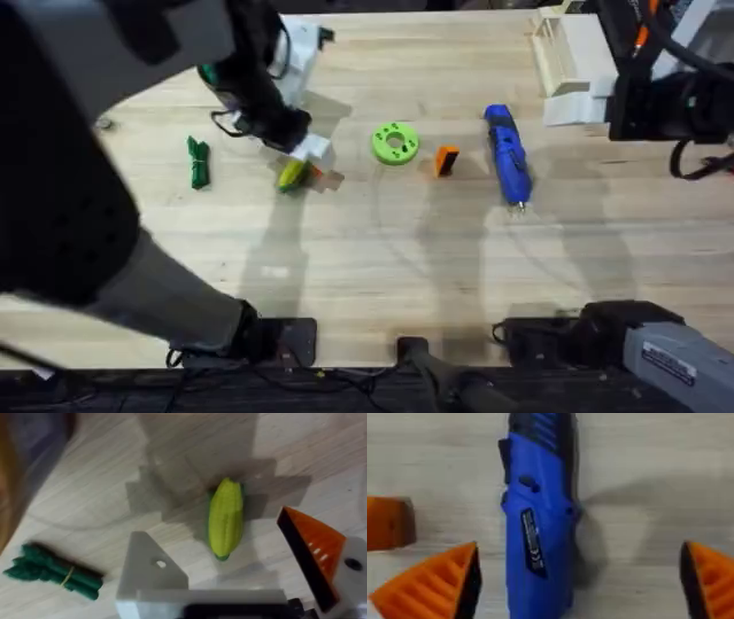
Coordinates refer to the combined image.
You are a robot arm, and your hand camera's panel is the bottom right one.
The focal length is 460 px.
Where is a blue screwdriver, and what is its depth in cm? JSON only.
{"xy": [538, 500], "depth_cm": 32.7}
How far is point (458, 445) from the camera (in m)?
0.371
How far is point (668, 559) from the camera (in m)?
0.363
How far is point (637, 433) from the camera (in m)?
0.364
